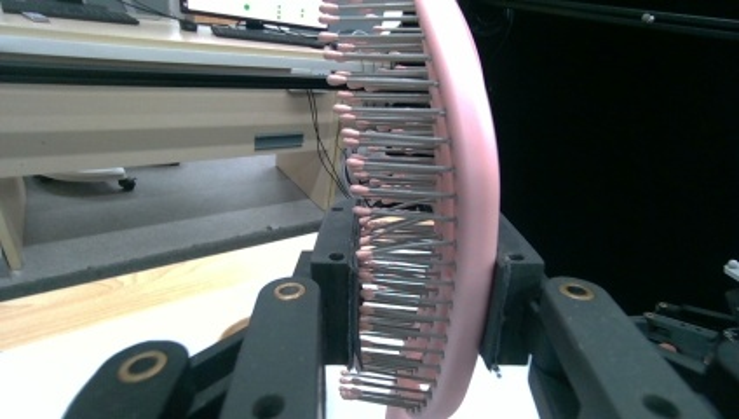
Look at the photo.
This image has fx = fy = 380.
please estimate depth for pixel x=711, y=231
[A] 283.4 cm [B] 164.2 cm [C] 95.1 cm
C
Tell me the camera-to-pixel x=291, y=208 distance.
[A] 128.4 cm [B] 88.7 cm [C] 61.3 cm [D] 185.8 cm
D
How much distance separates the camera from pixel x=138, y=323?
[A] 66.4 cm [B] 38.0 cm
B
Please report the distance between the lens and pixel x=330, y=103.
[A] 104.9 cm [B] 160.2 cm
B
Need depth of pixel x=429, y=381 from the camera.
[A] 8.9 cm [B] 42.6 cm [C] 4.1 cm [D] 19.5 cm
A
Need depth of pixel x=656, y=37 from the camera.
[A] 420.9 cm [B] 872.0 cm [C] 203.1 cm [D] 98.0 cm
D
